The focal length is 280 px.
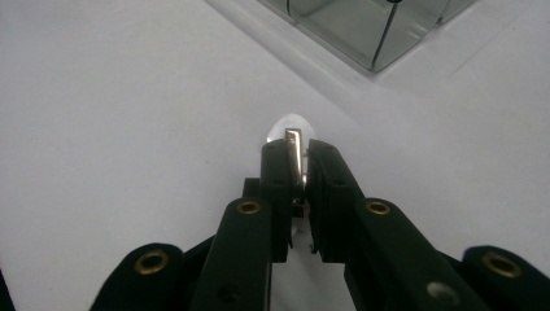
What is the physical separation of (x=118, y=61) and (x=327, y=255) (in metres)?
0.154

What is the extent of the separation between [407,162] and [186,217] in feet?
0.320

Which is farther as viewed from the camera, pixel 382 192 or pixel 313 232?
pixel 382 192

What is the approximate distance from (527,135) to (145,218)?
175 millimetres

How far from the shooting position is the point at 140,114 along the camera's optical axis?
0.459 ft

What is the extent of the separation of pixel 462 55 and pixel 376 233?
0.148 metres

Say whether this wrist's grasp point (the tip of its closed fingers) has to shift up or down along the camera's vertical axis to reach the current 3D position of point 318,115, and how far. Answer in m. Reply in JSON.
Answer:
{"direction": "up", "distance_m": 0.028}

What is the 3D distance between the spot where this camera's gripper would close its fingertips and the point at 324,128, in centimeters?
3.3

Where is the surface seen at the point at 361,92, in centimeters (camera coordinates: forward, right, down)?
(14.4, 4.5, -3.3)

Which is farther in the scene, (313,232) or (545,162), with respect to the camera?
(545,162)

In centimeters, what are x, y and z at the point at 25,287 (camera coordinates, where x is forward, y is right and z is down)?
(10.4, -9.2, 4.8)

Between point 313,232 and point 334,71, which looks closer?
point 313,232

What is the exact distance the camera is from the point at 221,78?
15.0 cm

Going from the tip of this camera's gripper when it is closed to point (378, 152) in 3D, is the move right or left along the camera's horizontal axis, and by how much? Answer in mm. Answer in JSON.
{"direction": "right", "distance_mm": 38}

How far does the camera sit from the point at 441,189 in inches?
4.61

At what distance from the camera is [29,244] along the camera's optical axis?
0.111m

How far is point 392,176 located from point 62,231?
0.138 m

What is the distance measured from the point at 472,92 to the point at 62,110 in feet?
0.689

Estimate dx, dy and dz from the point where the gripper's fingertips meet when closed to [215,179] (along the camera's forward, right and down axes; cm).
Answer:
(0.9, -3.4, 0.2)

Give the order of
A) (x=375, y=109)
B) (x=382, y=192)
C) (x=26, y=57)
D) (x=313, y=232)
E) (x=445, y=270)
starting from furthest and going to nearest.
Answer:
1. (x=26, y=57)
2. (x=375, y=109)
3. (x=382, y=192)
4. (x=313, y=232)
5. (x=445, y=270)

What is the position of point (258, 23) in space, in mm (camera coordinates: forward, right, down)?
(172, -9, -81)

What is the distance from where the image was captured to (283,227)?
3.02 inches

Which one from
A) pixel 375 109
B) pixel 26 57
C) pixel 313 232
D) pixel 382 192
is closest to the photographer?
pixel 313 232

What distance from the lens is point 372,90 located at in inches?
5.70

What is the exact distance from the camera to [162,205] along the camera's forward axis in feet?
0.382

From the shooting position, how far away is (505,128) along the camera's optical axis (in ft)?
0.434

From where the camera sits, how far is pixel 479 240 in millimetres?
107
